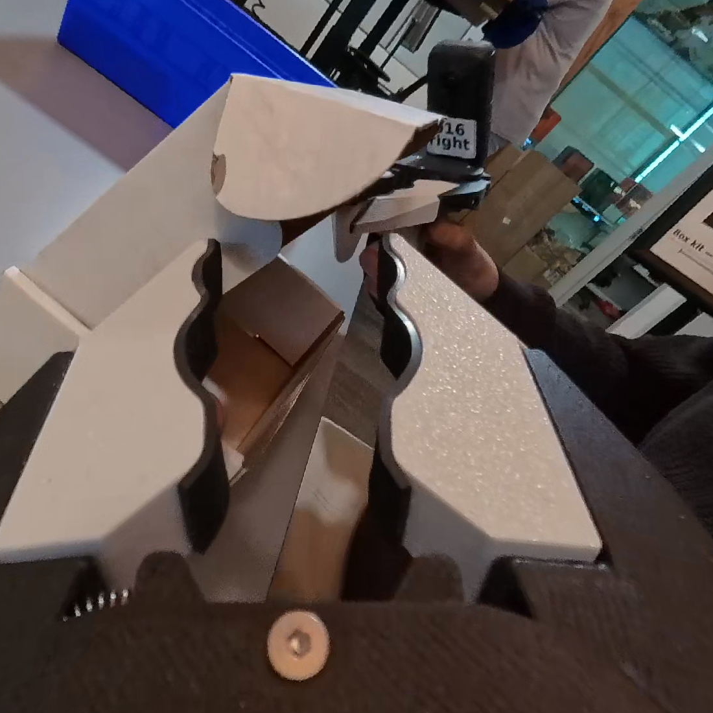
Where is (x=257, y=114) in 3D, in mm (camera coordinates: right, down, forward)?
(-26, -62, 124)

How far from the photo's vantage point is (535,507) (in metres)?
0.073

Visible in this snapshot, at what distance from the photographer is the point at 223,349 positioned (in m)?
0.259

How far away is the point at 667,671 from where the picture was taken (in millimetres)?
60

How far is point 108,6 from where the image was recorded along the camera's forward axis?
1.323 feet

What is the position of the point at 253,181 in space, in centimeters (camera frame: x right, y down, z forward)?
(-2.7, -4.4, 12.3)

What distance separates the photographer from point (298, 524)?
364 millimetres

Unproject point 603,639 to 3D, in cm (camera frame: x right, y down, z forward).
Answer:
(2.5, 2.8, 6.2)

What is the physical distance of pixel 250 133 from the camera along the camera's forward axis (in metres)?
0.124

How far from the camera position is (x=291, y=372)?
273 millimetres

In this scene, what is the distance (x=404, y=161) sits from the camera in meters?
0.367

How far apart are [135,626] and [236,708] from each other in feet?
0.041

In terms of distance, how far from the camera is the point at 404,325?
0.102 m
